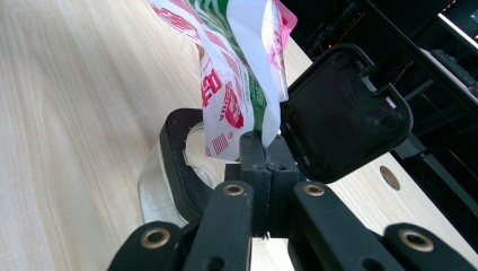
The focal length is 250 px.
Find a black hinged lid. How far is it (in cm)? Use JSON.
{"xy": [345, 123], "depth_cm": 14.8}
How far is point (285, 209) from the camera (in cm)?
8.1
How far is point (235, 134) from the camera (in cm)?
13.2
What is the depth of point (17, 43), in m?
0.218
